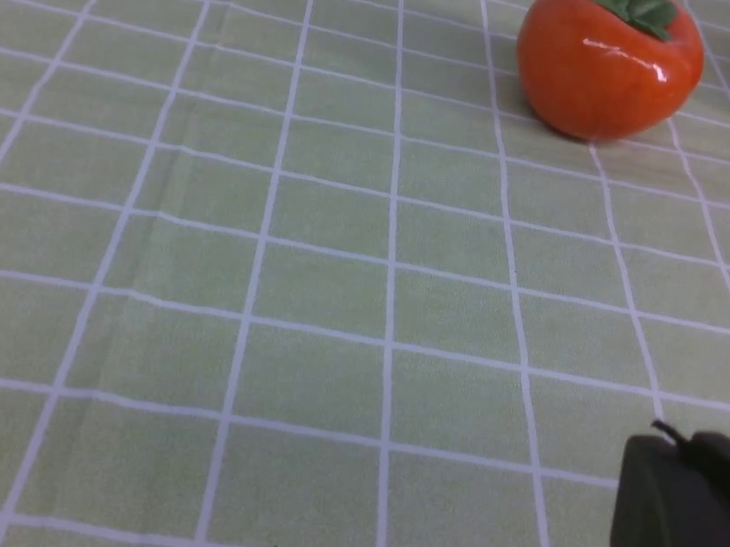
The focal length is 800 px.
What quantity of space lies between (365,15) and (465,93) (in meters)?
0.07

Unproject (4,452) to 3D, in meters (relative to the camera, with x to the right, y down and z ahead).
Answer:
(-0.090, 0.045, 0.201)

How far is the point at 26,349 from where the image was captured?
224 millimetres

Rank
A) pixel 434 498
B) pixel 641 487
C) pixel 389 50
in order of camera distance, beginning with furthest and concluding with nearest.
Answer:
pixel 389 50, pixel 434 498, pixel 641 487

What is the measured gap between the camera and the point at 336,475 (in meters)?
0.22

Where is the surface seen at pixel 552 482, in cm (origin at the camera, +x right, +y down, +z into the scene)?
(5.6, 6.2, 23.7)

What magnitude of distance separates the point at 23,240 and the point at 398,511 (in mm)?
142

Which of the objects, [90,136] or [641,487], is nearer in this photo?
[641,487]

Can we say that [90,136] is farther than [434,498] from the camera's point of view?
Yes

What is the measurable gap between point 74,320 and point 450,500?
0.12 m

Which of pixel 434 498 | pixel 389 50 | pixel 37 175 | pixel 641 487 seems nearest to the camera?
pixel 641 487

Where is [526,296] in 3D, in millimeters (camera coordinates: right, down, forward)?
(59, 8, 293)

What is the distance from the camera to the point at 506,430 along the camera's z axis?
0.25m

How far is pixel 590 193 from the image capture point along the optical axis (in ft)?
1.16

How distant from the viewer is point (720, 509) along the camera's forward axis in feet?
0.31

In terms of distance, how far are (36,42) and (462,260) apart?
193 millimetres

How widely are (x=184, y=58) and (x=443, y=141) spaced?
4.63 inches

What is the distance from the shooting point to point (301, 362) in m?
0.24

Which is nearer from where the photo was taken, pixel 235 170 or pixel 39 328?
pixel 39 328

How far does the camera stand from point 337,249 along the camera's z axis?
0.28 metres

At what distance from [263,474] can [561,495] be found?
0.09 m

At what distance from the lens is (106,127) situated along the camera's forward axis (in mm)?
301

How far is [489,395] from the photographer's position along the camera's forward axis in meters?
0.26
